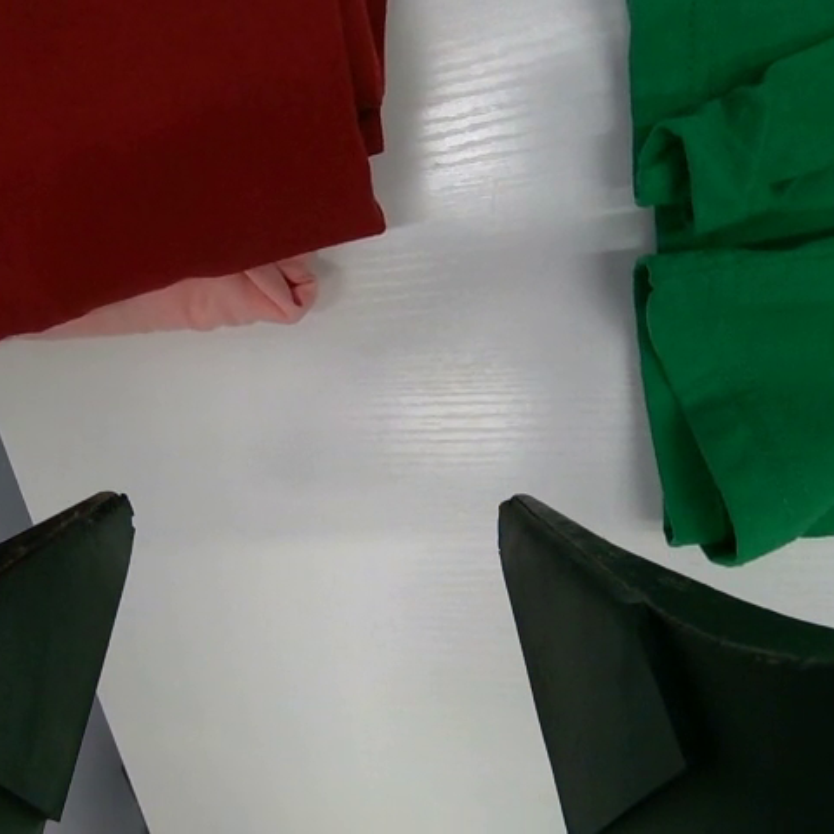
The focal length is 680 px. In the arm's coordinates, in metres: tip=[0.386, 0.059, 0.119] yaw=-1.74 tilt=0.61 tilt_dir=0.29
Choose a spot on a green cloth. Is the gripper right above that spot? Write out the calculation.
Green cloth: pixel (761, 94)
Going straight down, the gripper lands at: (405, 377)
Error right in the picture ≈ 0.093 m
Error up in the picture ≈ 0.086 m
Picture right, in the arm's axes = (cos(yaw), sin(yaw)) = (cos(-1.74), sin(-1.74)) = (-0.168, -0.986)
Picture up, in the arm's axes = (-sin(yaw), cos(yaw)) = (0.986, -0.168)
Move = error right × picture right + error up × picture up = 0.093 × (-0.168, -0.986) + 0.086 × (0.986, -0.168) = (0.069, -0.106) m
Goal = tip + move = (0.386, 0.059) + (0.069, -0.106) = (0.455, -0.047) m
Distance to move = √(0.069² + (-0.106)²) = 0.126 m
Lined up (within 0.02 m)? 0.126 ≥ 0.02, so no
